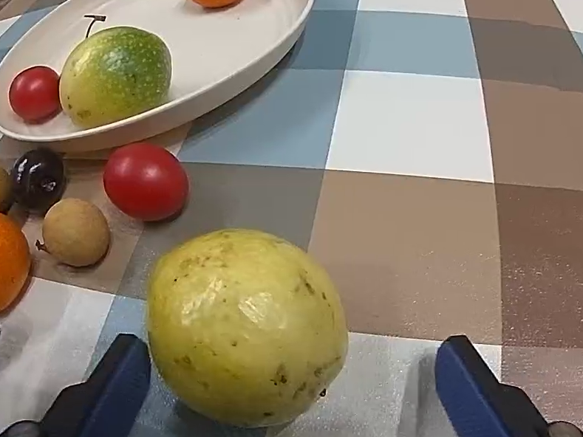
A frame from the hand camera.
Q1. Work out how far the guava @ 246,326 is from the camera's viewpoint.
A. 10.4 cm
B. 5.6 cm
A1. A.

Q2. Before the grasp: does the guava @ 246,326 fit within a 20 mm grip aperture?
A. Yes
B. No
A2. B.

